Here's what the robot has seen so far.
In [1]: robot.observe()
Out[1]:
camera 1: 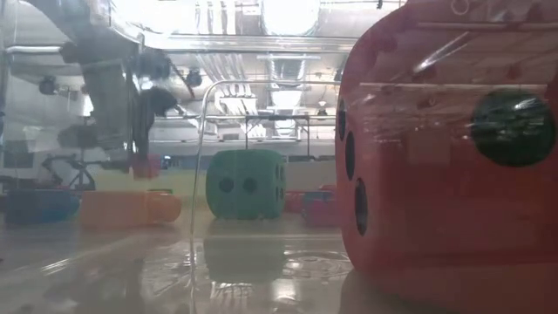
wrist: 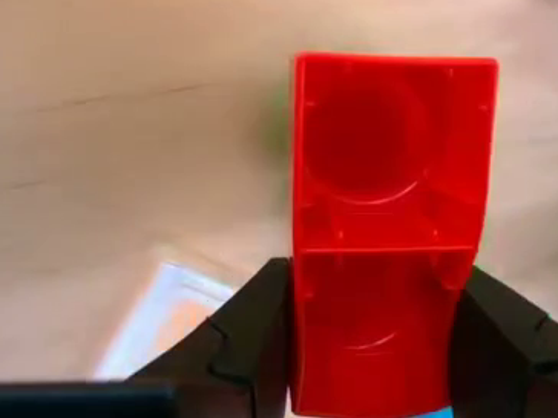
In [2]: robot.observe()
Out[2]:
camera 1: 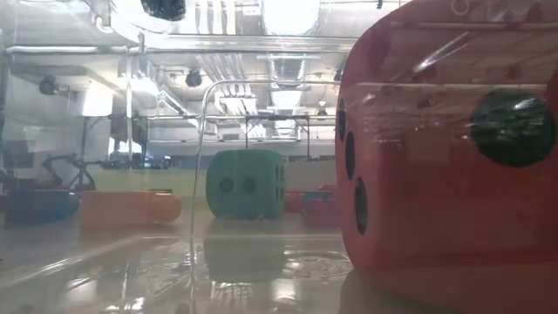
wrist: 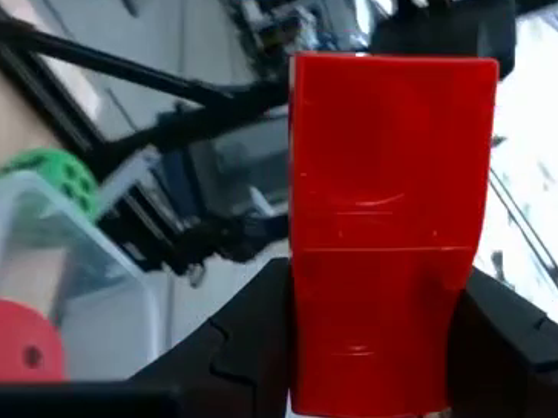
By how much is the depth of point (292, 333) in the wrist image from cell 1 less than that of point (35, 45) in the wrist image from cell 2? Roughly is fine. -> 50cm.
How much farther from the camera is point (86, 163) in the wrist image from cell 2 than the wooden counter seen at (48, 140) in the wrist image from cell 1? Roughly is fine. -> 58cm.
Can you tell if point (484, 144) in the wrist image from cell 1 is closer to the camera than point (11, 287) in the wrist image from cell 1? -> Yes.
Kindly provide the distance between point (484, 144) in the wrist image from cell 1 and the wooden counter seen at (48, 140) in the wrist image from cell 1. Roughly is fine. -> 11cm.
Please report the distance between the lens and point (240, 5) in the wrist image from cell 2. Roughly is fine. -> 540cm.
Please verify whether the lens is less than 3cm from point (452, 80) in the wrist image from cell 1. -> No.
